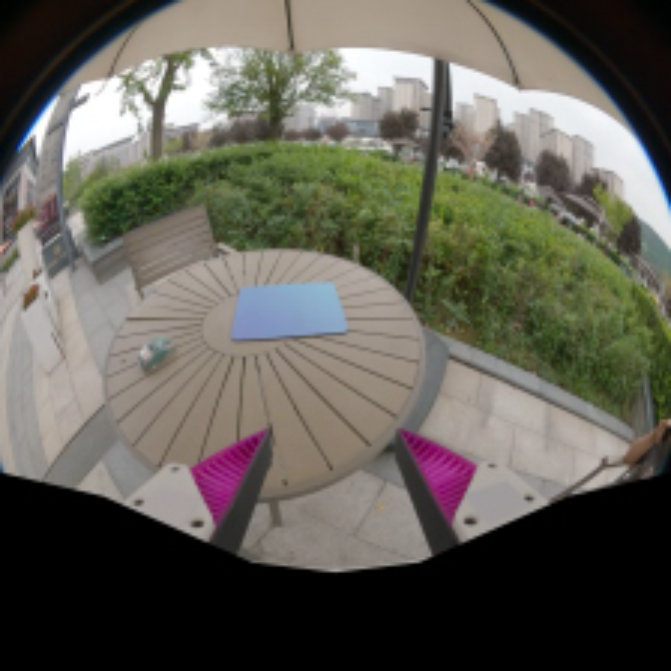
Pixel (130, 432) is how far from the camera? Roughly is fine. Answer: Around 339 mm.
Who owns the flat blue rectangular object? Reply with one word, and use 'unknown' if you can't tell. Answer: Unknown
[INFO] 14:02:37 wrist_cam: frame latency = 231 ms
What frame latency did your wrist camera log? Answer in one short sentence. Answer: The logged frame latency was 231 ms.
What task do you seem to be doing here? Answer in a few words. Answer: Reaching towards items on a table
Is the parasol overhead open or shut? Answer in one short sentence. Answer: The parasol is open.
Is the chair at (172, 241) more in the foreground than the round slatted wood worktop at (286, 375)? True or false? Answer: False.
Is pixel (429, 342) more than 4000 mm from where the picture was taken? True or false? Answer: False.
What's the distance between the chair at (172, 241) and the round slatted wood worktop at (286, 375)? Roughly is fine. Answer: Around 1071 mm.
